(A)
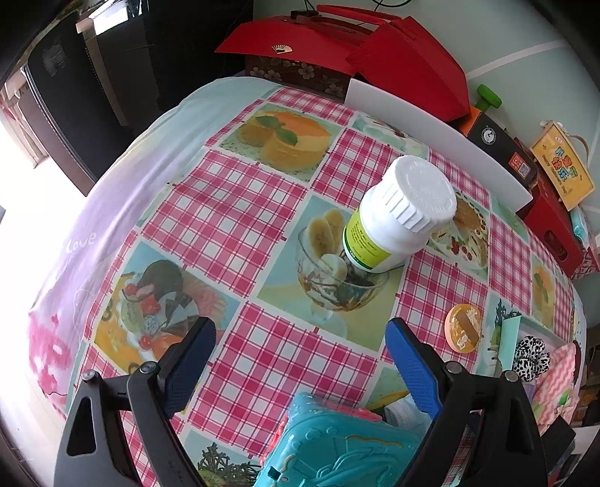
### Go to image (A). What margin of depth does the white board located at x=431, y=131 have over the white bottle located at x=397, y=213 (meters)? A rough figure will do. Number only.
0.17

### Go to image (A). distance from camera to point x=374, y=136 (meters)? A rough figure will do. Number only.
0.27

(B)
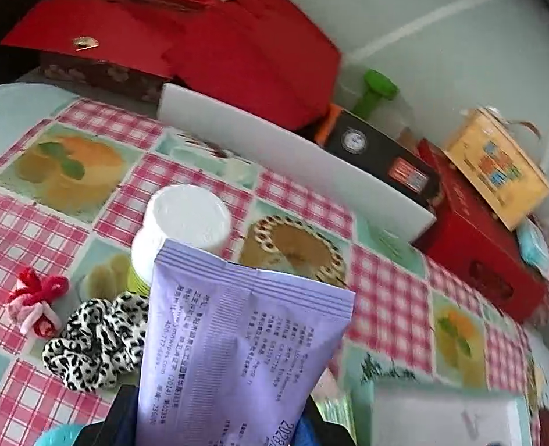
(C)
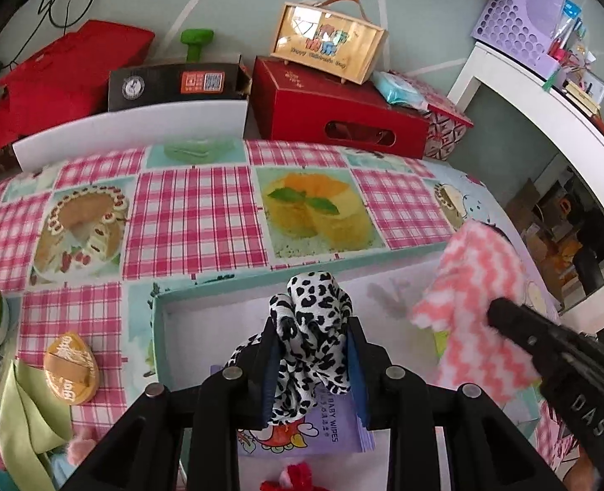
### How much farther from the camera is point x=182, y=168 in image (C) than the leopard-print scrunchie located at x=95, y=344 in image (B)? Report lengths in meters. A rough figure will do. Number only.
0.04

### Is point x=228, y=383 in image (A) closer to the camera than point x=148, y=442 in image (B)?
no

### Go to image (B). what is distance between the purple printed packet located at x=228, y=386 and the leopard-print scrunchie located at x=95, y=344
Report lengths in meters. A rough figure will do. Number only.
0.16

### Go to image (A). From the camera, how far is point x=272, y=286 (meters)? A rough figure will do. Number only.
0.19

